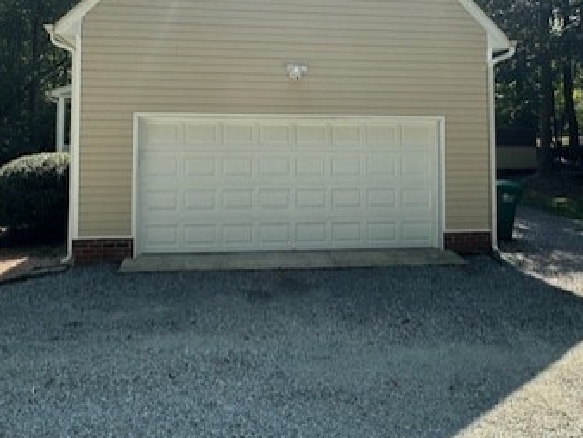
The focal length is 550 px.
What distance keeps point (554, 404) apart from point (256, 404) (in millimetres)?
2221

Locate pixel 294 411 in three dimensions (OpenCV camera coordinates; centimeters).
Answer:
(0, 136, 423)

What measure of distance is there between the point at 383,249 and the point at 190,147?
3.59 m

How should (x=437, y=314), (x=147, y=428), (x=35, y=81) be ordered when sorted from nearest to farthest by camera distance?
(x=147, y=428), (x=437, y=314), (x=35, y=81)

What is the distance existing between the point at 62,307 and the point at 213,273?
216cm

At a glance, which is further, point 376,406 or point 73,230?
point 73,230

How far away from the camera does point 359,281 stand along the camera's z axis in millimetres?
7733

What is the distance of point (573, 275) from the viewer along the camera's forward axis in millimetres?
8542

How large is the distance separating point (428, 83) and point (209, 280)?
479 centimetres

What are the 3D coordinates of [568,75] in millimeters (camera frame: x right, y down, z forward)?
(12476, -6617, 25074)

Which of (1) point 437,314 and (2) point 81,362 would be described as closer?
(2) point 81,362

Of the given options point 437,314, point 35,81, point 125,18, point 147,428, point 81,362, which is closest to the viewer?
point 147,428

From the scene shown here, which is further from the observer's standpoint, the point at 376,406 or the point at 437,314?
the point at 437,314

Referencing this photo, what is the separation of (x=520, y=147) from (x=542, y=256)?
56.7 ft

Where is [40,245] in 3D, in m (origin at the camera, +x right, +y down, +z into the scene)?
(-4.50, 0.45, 9.75)

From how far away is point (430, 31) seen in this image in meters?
8.98

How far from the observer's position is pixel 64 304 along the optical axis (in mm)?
6617

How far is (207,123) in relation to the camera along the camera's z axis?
336 inches

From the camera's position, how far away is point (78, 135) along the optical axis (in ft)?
26.1

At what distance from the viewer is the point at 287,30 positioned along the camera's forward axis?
335 inches

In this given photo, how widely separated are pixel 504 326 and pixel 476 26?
5.30 meters

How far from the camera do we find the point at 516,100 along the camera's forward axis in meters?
27.4

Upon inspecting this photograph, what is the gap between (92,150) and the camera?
8.04m
